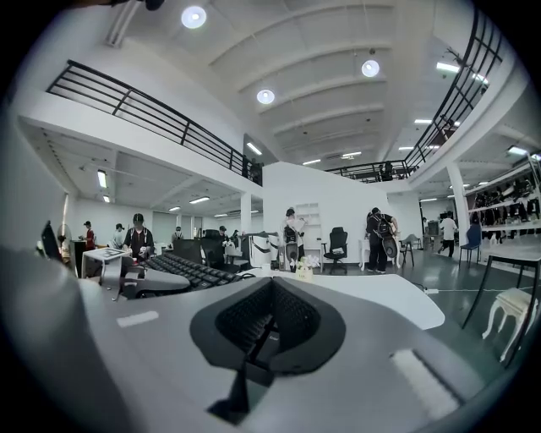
6.6 metres: is the surface at (280, 184) farther than that from the camera? (Y/N)

N

Out of the surface at (228, 220) and the surface at (352, 240), which one is the farther away?

surface at (228, 220)

Find the real distance, not the image one, between the surface at (205, 188) and the surface at (352, 240). Use m. Just the number.

4.41

Estimate depth: the surface at (338, 264). Use m. Just the number.

3.03

The surface at (205, 188): less than 8.1 metres from camera? (Y/N)

Y

distance camera the surface at (182, 211)
Use m. Just the number.

5.95

So how far away from us is the surface at (336, 254) in this picture? Use m. Just the number.

2.82

